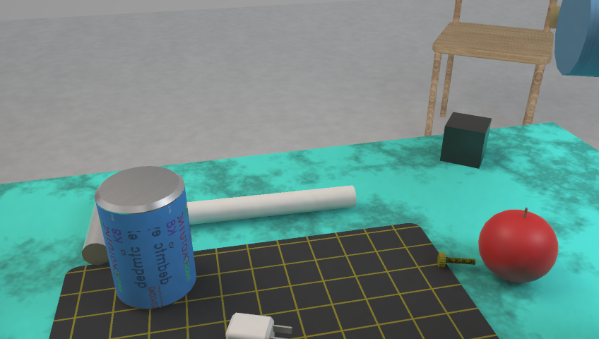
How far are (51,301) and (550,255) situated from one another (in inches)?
17.89

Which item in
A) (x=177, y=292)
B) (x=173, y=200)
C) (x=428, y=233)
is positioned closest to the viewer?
(x=173, y=200)

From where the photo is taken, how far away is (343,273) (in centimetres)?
51.7

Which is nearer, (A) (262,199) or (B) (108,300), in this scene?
(B) (108,300)

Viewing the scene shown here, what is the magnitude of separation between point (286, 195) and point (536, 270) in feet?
0.862

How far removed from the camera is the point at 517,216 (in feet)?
1.613

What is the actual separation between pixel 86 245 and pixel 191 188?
0.554 feet

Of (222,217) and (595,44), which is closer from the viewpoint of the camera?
(595,44)

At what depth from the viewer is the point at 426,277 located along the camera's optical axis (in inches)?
20.13

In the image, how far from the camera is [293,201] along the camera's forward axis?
592 mm

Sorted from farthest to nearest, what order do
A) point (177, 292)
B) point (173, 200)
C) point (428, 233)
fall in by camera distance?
point (428, 233)
point (177, 292)
point (173, 200)

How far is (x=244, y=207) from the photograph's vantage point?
0.583m

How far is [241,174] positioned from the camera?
0.692 meters

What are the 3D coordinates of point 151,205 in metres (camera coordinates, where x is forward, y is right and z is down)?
(0.426, -0.118, 0.029)

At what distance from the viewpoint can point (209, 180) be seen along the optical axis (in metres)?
0.678

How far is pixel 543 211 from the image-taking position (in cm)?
61.4

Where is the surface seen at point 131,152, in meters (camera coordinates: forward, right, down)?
(2.298, -0.727, -0.072)

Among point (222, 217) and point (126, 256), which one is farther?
point (222, 217)

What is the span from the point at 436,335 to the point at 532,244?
119mm

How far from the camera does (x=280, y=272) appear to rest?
0.519m

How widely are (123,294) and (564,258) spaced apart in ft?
1.408

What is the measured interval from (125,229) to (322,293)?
18.6 cm

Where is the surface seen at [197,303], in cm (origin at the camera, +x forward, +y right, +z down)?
(48.3, -9.3, 12.1)
